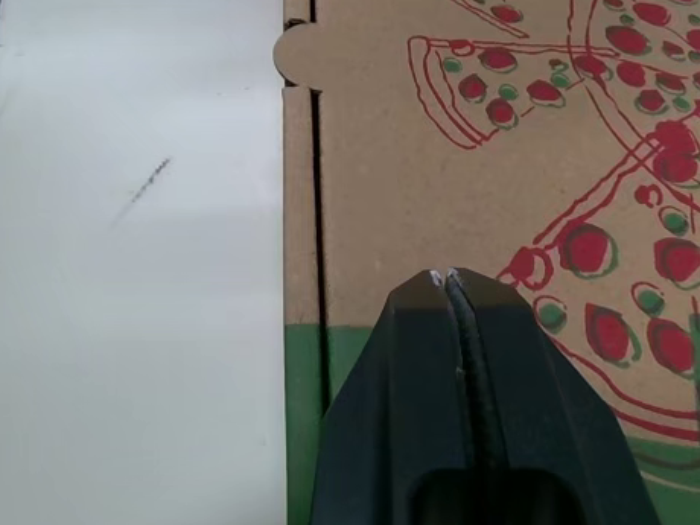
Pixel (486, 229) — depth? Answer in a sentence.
I'd say 0.113 metres.
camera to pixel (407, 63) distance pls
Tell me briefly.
Somewhere near 0.126 metres.
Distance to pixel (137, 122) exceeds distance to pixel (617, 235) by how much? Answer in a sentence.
The gap is 0.086 metres.
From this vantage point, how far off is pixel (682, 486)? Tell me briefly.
About 0.091 metres.
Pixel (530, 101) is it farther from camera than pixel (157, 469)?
No.
